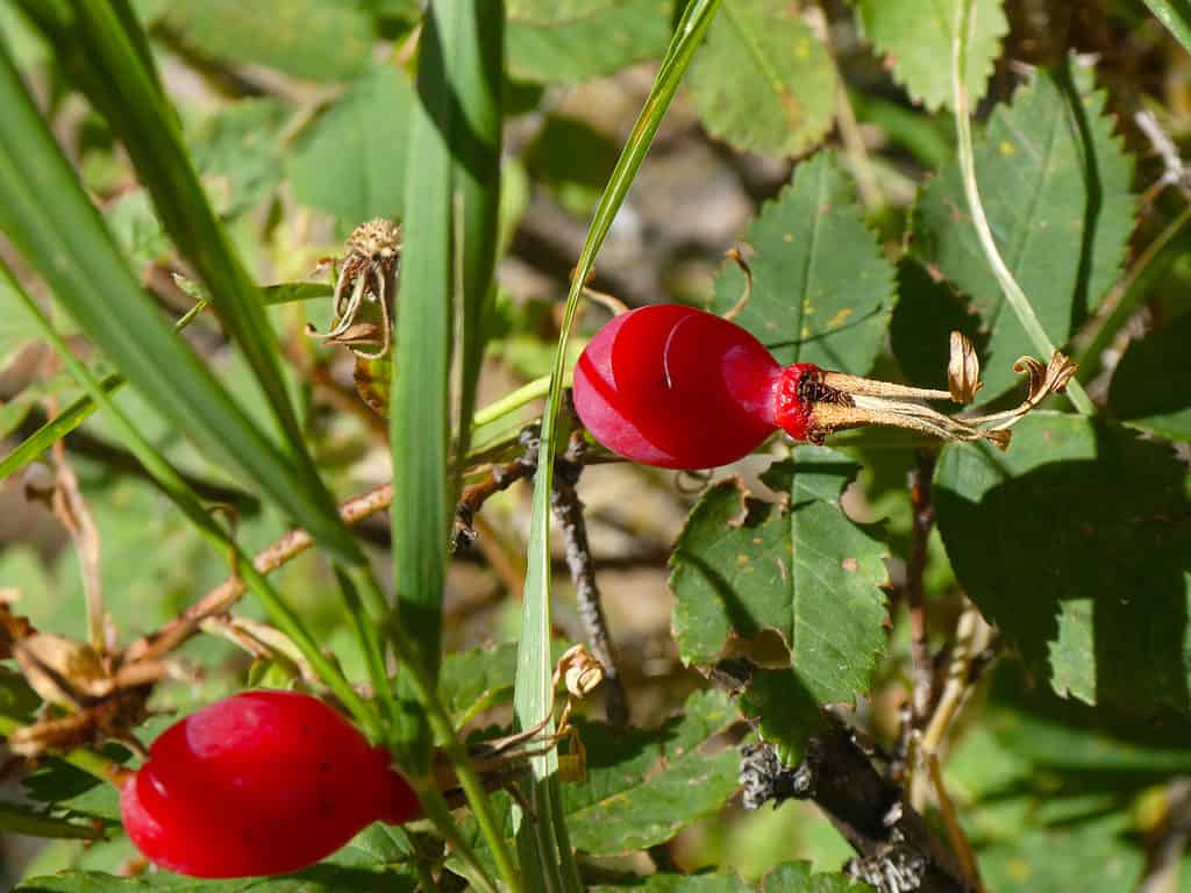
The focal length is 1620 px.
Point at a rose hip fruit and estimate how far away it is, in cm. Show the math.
Location: (734, 393)
Endpoints: (577, 376), (1055, 390)
Apparent span = sqrt((1055 - 577)^2 + (390 - 376)^2) = 478 px
Actual span ≈ 4.0 cm
Depth = focal length * actual span / apparent span = 1620 * 4.0 / 478 = 13.6 cm
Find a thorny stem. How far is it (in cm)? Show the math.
Location: (571, 538)
Endpoints: (521, 436), (628, 720)
Apparent span = sqrt((628 - 521)^2 + (720 - 436)^2) = 303 px
Actual span ≈ 2.8 cm
Depth = focal length * actual span / apparent span = 1620 * 2.8 / 303 = 15.0 cm
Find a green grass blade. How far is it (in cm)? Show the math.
Location: (426, 345)
Endpoints: (432, 679), (443, 0)
Apparent span = sqrt((443 - 432)^2 + (679 - 0)^2) = 679 px
Actual span ≈ 4.5 cm
Depth = focal length * actual span / apparent span = 1620 * 4.5 / 679 = 10.7 cm
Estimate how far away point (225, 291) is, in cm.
10.4
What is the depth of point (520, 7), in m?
0.214
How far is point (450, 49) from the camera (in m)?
0.107
